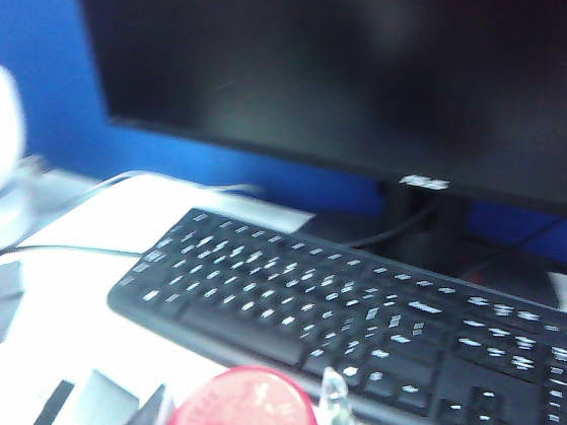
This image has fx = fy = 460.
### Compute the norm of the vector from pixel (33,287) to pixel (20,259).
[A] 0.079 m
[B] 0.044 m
[B] 0.044 m

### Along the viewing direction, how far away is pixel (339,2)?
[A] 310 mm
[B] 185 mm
[A] 310 mm

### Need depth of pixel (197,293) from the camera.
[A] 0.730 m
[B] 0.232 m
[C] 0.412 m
[C] 0.412 m

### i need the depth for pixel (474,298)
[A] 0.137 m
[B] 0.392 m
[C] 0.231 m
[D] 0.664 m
[B] 0.392 m

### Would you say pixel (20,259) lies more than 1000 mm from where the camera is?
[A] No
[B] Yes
[A] No

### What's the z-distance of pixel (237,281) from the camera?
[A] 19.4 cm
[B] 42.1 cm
[B] 42.1 cm

